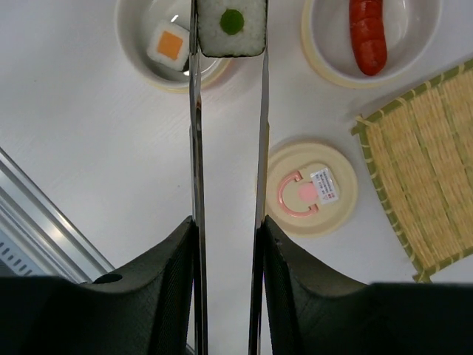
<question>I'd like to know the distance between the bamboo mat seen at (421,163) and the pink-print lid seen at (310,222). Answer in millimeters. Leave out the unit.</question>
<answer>139</answer>
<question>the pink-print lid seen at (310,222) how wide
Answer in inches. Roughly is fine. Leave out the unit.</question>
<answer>4</answer>
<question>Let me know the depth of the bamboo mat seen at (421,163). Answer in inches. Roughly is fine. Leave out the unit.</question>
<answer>13</answer>
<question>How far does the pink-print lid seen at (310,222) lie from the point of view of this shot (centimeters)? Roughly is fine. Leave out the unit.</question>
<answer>35</answer>
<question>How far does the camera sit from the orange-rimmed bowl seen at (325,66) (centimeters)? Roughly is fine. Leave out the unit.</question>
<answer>26</answer>
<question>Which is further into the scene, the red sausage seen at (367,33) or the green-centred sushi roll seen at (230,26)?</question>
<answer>red sausage</answer>
